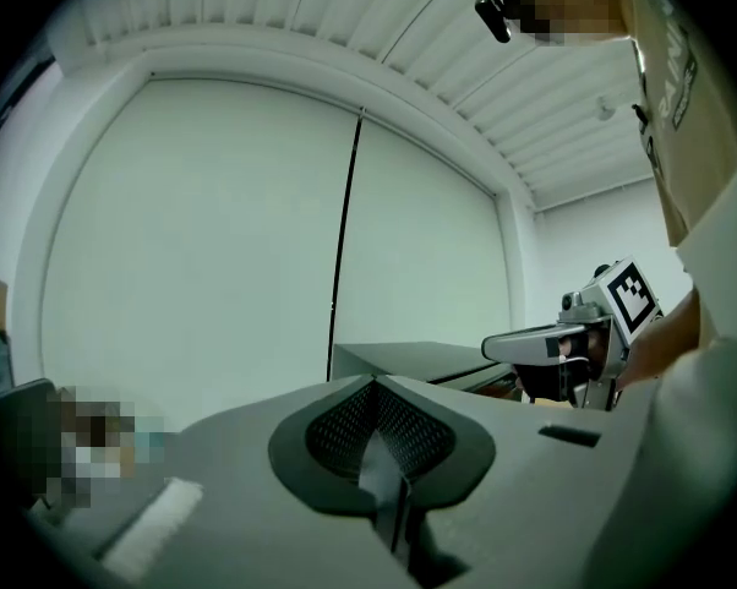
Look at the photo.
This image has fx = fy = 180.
pixel (327, 164) distance from viewpoint (m) = 0.90
distance from camera to pixel (535, 196) (m) = 1.90
closer: pixel (332, 245) or pixel (517, 303) = pixel (332, 245)
depth reading for pixel (489, 279) (m) = 1.48
pixel (245, 397) z distance from camera (m) = 0.65
distance camera to pixel (321, 142) (m) = 0.89
est. distance pixel (245, 397) to pixel (321, 142) (m) = 1.38
